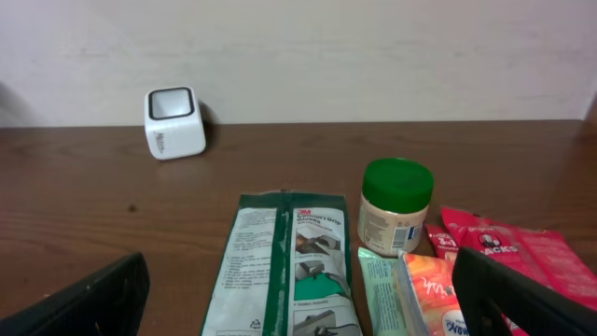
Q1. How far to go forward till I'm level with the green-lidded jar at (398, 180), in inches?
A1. 7.3

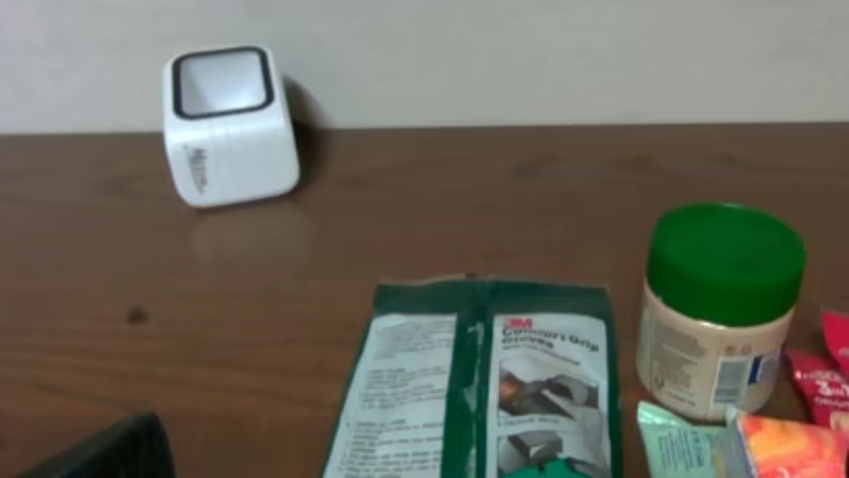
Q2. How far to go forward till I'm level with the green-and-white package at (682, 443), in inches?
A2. 5.7

